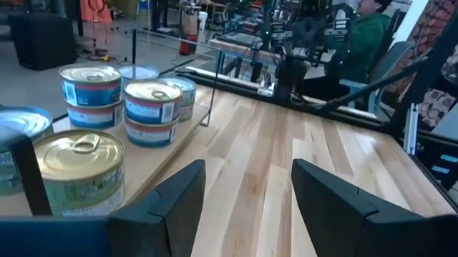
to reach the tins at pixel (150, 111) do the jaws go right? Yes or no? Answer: no
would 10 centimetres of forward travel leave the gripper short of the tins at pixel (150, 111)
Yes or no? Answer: yes
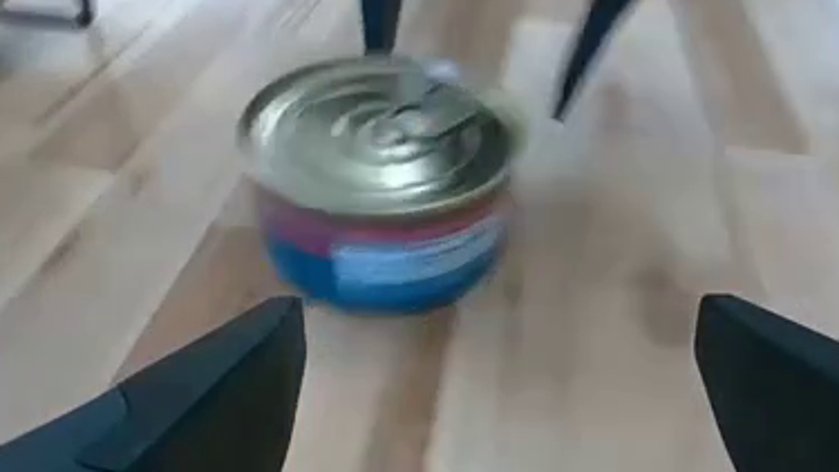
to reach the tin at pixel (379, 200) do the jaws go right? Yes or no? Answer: no
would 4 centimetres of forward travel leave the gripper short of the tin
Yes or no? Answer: yes
